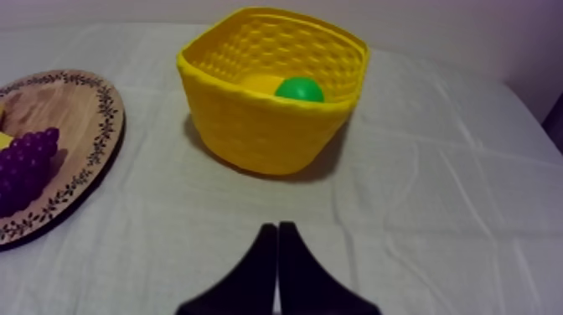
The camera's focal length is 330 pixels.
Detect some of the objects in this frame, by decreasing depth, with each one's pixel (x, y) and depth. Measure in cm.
1. yellow basket: [230, 74]; 42.1 cm
2. green ball: [298, 88]; 38.1 cm
3. round wooden plate: [87, 111]; 35.3 cm
4. purple grape bunch: [25, 164]; 24.0 cm

